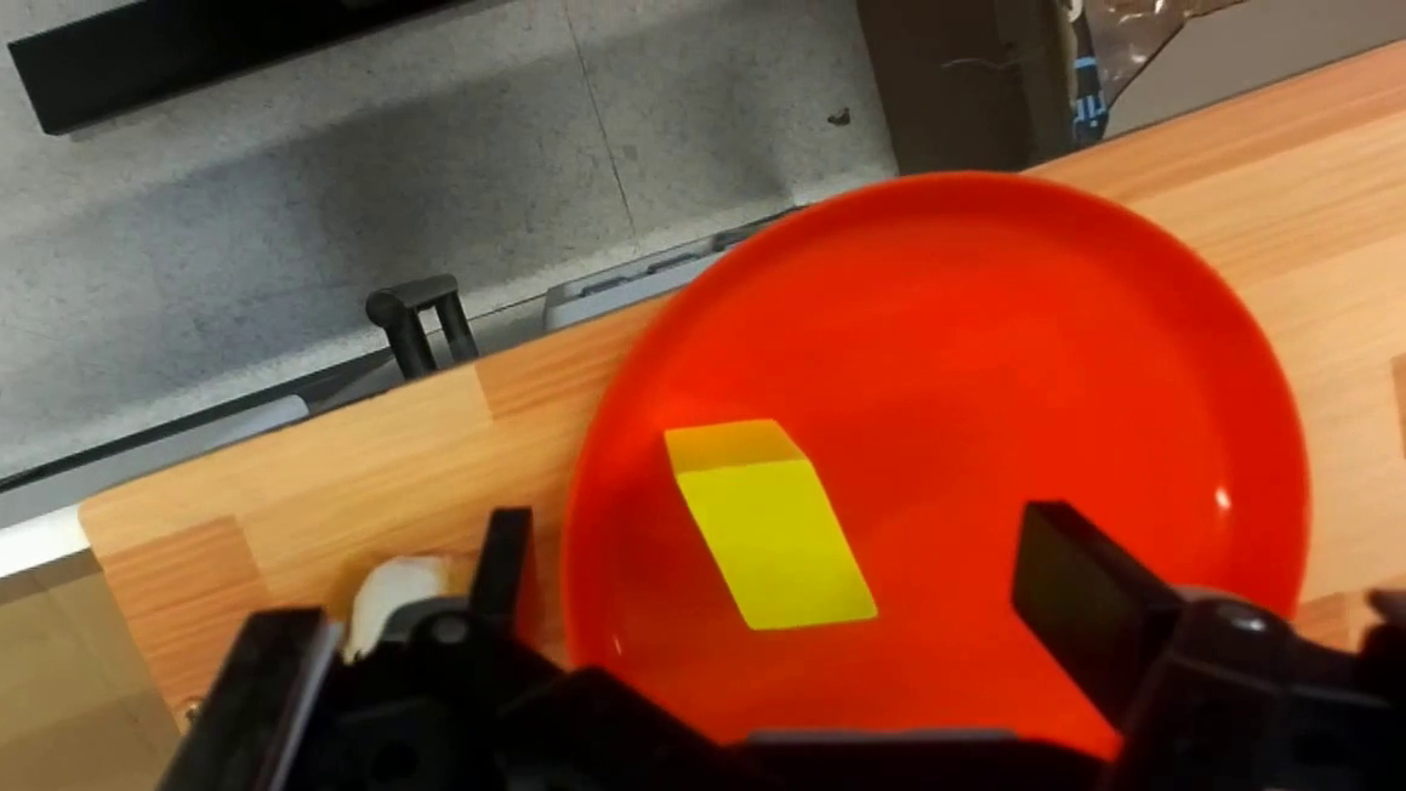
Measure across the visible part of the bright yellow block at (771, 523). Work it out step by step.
Real size ≈ 2.4 cm
Endpoints: (711, 551), (827, 498)
Size in the image = √((827 − 711)² + (551 − 498)²) = 128 px
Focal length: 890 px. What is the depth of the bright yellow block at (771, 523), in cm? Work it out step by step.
Depth = focal length × real size ÷ size in the image = 890 × 2.4 ÷ 128 = 16.7 cm
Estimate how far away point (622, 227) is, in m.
0.761
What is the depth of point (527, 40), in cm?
72.6
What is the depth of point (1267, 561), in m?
0.213
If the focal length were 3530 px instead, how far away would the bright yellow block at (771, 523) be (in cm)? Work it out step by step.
Depth = focal length × real size ÷ size in the image = 3530 × 2.4 ÷ 128 = 66.2 cm
